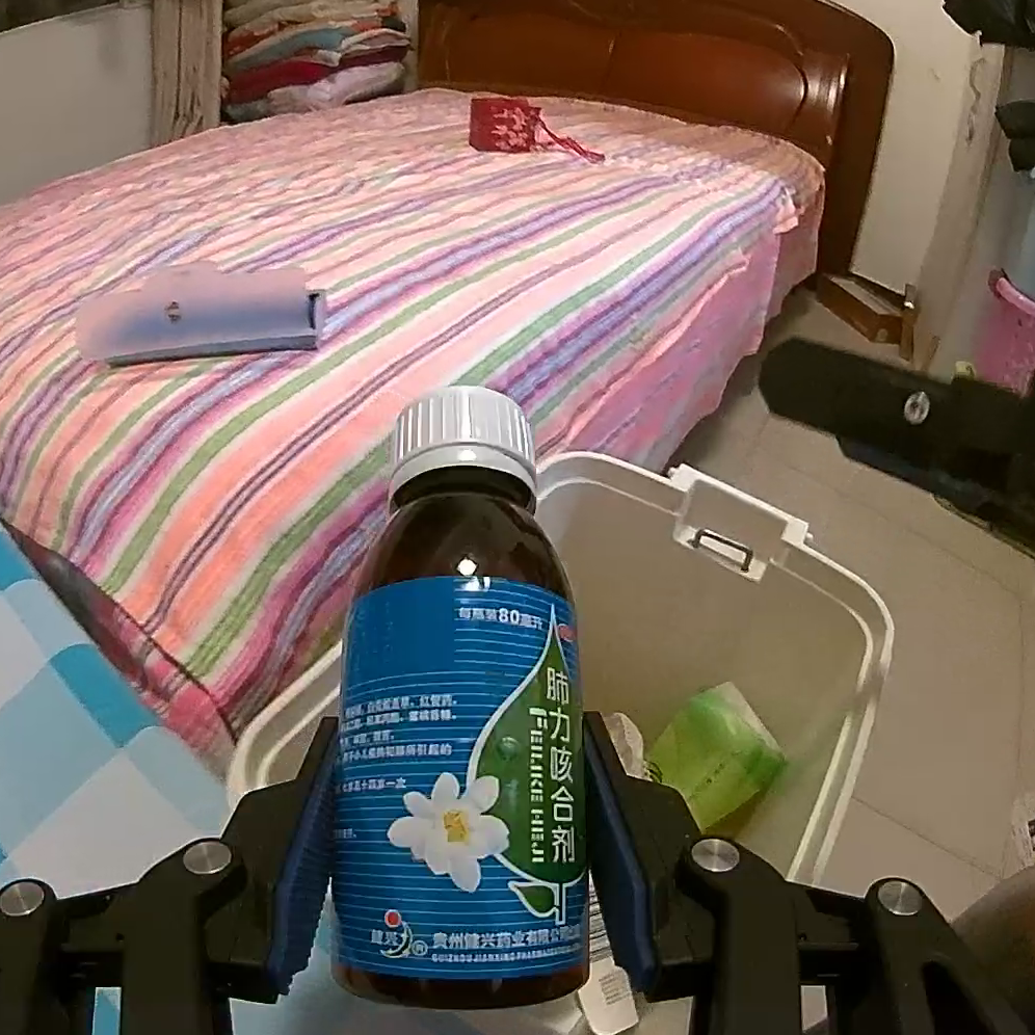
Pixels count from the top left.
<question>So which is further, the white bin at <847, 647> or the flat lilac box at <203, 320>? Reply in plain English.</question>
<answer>Of the white bin at <847, 647> and the flat lilac box at <203, 320>, the one farther from the camera is the flat lilac box.</answer>
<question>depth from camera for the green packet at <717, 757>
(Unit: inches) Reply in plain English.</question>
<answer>The distance between the lens and the green packet at <717, 757> is 9.8 in.</answer>
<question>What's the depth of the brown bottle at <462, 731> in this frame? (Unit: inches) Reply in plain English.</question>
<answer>From the lens, the brown bottle at <462, 731> is about 3.5 in away.</answer>
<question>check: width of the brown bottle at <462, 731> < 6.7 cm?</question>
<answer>Yes</answer>
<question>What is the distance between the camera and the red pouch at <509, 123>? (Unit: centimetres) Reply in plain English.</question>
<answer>From the viewpoint of this photo, the red pouch at <509, 123> is 83.0 cm away.</answer>
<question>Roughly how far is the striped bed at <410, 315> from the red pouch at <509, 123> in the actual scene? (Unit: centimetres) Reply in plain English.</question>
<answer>The red pouch at <509, 123> lies at a distance from the striped bed at <410, 315> of about 72.0 cm.</answer>
